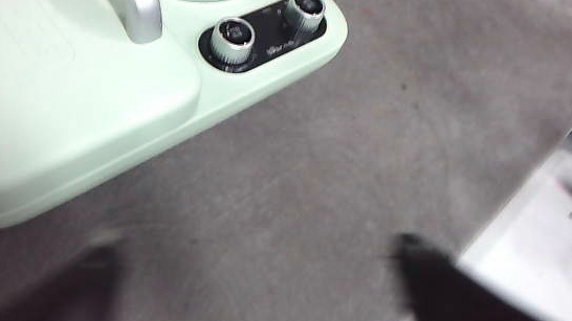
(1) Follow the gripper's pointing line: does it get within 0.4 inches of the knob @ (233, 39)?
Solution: no
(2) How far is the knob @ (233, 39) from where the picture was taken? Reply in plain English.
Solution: The depth is 14.5 inches.
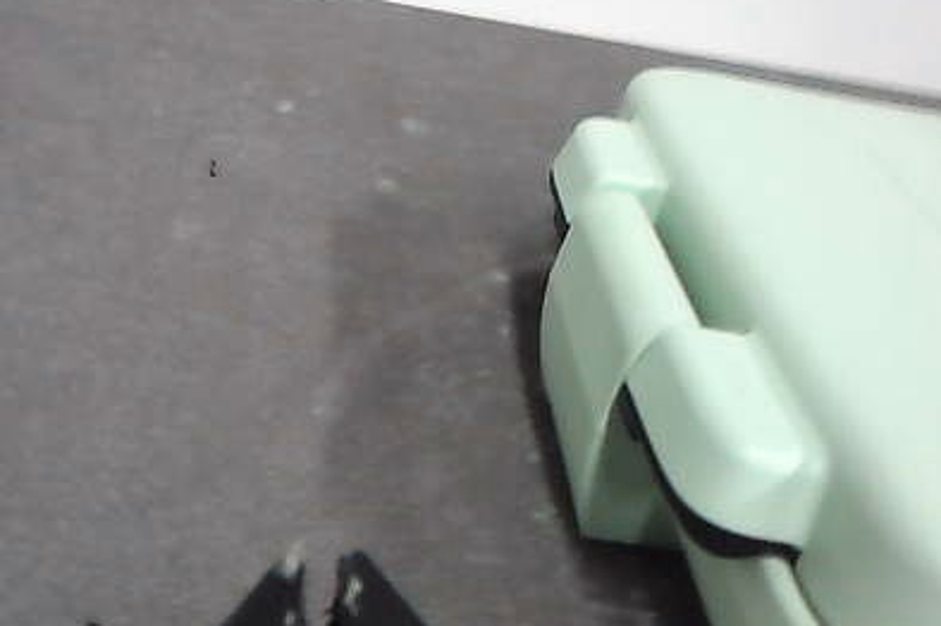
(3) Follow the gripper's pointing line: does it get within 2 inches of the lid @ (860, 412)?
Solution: no
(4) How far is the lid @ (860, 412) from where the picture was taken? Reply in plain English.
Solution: The depth is 9.0 inches.
